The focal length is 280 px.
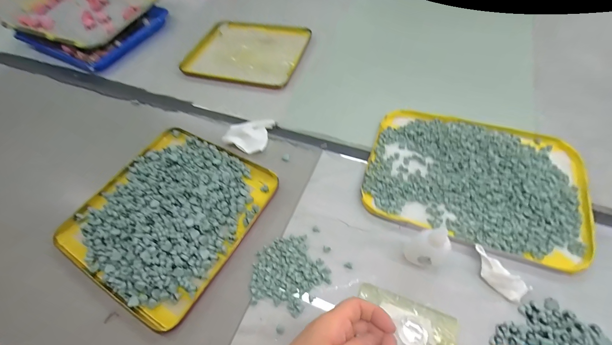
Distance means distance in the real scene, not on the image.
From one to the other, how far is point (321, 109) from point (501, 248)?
349 mm

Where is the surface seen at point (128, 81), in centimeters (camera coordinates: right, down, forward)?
(-44.6, -22.9, 69.4)

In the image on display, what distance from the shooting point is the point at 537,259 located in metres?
0.325

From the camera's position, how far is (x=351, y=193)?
401 mm

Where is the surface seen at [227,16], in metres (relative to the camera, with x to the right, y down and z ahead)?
(-0.234, -0.465, 0.823)

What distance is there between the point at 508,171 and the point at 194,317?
1.457ft

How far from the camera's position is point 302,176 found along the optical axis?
423mm

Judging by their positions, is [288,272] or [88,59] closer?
[288,272]

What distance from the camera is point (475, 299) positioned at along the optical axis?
0.309 meters

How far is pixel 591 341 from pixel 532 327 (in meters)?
0.053

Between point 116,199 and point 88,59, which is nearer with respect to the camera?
point 116,199

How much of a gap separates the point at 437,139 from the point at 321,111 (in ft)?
0.683

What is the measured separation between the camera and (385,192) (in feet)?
1.254

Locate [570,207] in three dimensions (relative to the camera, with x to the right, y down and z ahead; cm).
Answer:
(33.7, 4.4, 35.1)

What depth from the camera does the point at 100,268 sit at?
1.181 ft

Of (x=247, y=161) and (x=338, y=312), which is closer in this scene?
(x=338, y=312)

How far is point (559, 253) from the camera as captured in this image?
328mm

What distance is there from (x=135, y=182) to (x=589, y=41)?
2.856 feet

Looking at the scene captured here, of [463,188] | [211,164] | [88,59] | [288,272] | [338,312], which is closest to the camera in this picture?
[338,312]

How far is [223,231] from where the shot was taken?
37.1cm

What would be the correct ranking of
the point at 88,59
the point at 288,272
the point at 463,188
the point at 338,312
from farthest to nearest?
the point at 88,59, the point at 463,188, the point at 288,272, the point at 338,312

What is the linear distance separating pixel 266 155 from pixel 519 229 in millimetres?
357

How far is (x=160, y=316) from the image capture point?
1.087 feet
